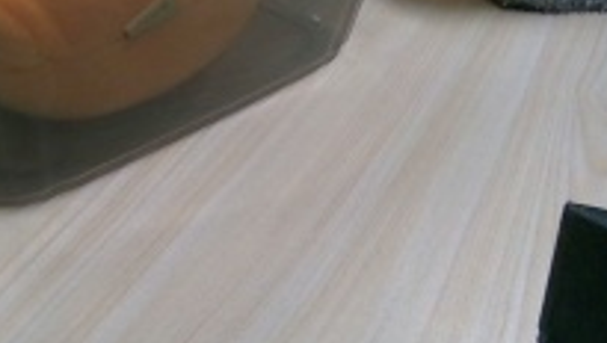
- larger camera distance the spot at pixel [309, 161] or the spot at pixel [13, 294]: the spot at pixel [309, 161]
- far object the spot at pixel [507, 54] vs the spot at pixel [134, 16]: the spot at pixel [507, 54]
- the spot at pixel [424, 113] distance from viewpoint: 28.9 cm
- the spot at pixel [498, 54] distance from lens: 33.5 cm
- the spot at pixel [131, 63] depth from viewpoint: 20.3 cm
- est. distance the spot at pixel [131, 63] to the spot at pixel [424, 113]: 13.7 cm
